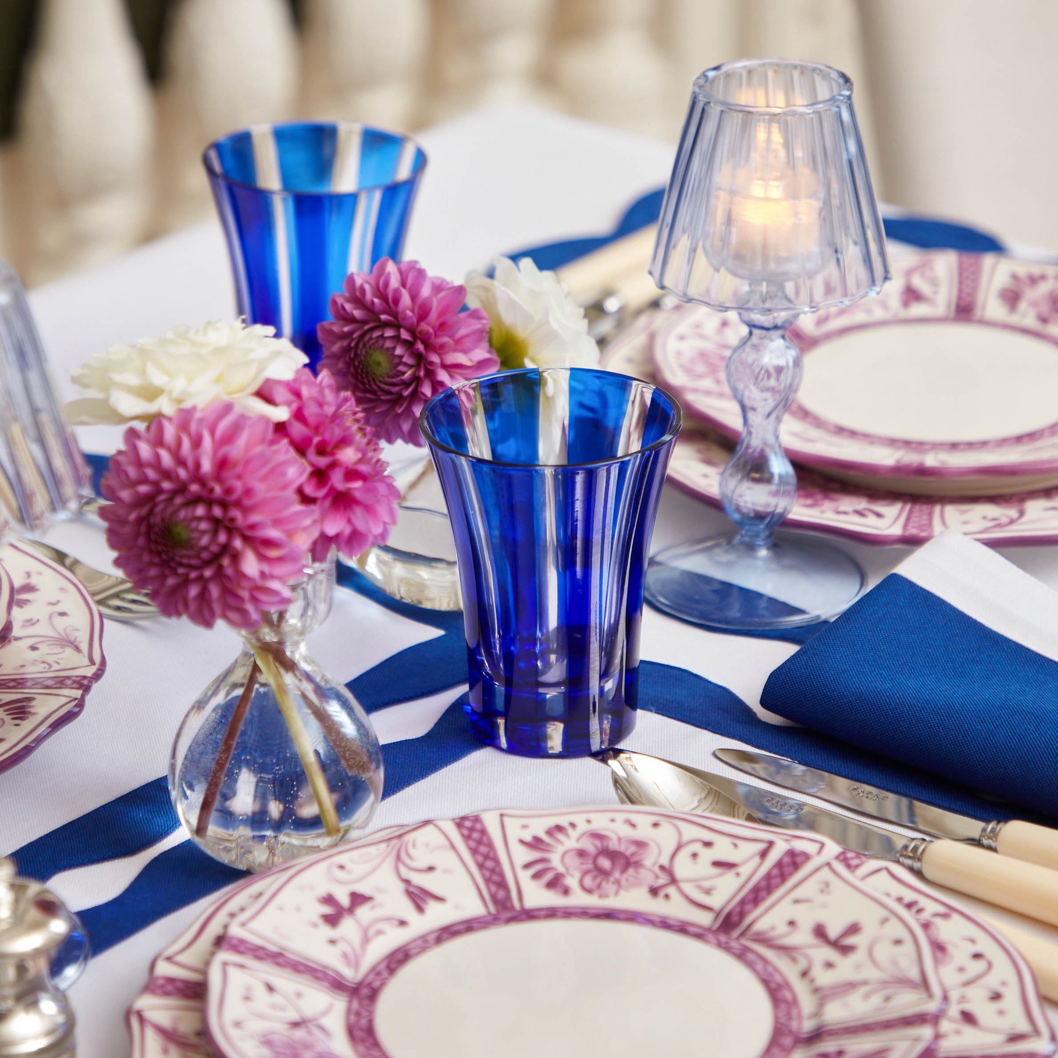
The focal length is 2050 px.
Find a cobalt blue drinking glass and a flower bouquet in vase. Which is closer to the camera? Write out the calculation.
Cobalt blue drinking glass: at (553, 546), depth ≈ 59.8 cm
Flower bouquet in vase: at (249, 569), depth ≈ 52.5 cm
Compare the depths: 52.5 < 59.8
Closer to the camera: flower bouquet in vase
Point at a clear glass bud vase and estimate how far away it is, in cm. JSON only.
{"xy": [277, 746], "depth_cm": 58.1}
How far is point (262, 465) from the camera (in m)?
0.53
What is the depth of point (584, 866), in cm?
55.7
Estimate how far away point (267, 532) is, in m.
0.53
